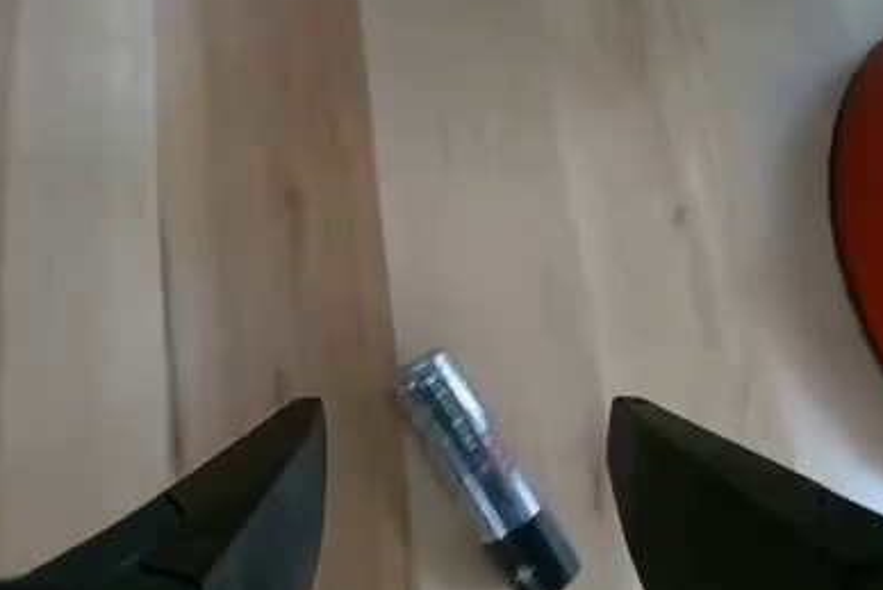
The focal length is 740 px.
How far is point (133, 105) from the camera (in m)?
0.147
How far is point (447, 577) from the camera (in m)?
0.142
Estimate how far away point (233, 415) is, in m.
0.139
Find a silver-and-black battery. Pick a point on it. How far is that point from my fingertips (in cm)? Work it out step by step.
Where the fingertips would meet: at (475, 429), depth ≈ 10.9 cm
Silver-and-black battery: at (522, 538), depth ≈ 13.6 cm
Ahead = object depth - fingertip depth = 13.6 - 10.9 = 2.7 cm
Right of the fingertips ≈ 1.1 cm
Down from the fingertips ≈ 2.5 cm
Straight-line distance = √(ahead² + right² + down²) = √(2.7² + 1.1² + 2.5²) = 3.8 cm
